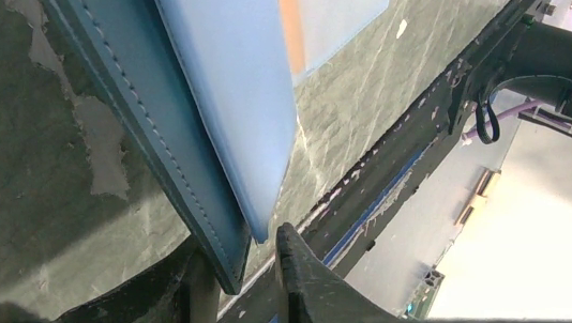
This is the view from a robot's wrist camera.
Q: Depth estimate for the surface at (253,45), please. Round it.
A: 11 cm.
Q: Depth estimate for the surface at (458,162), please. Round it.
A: 55 cm.
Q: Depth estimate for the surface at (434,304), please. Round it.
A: 89 cm.
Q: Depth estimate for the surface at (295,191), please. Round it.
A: 24 cm.
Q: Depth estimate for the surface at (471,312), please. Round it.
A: 90 cm.
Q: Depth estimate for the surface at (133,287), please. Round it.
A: 9 cm.
